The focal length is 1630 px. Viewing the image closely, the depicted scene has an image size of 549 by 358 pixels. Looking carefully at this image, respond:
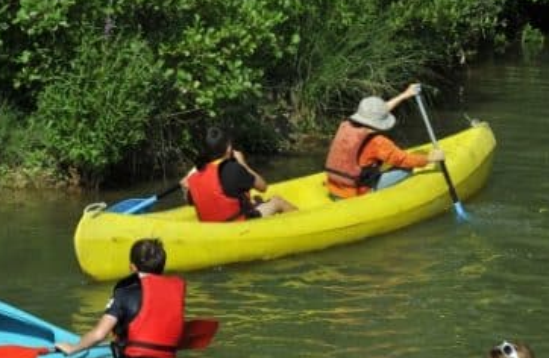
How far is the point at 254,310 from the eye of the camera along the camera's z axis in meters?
10.9

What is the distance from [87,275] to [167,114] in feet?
9.12

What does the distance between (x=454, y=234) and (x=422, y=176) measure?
2.21 ft

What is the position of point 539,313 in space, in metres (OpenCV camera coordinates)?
(1.76, 0.89, 10.79)

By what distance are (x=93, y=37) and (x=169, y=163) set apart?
1.49 meters

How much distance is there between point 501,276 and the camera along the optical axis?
38.2 ft

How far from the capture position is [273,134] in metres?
15.3

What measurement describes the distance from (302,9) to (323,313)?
195 inches

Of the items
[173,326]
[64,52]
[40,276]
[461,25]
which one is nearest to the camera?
[173,326]

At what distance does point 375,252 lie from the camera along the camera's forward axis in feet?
40.8

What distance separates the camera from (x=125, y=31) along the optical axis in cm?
1374

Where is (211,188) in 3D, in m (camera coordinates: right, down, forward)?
(-0.46, 0.07, 11.96)

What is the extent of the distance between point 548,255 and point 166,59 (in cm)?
372

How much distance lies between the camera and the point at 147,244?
28.9 feet

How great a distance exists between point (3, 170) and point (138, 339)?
4905 mm

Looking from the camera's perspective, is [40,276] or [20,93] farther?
[20,93]

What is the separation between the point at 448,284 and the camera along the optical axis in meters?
11.6

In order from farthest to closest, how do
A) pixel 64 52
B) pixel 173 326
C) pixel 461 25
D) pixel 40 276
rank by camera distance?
pixel 461 25 > pixel 64 52 > pixel 40 276 > pixel 173 326

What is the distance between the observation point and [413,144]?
640 inches

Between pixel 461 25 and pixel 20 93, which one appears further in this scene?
pixel 461 25

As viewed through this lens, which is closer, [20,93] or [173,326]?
[173,326]

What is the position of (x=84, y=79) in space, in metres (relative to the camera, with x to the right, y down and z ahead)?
(-1.52, -0.80, 13.19)

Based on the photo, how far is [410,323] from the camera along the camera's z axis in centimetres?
1058
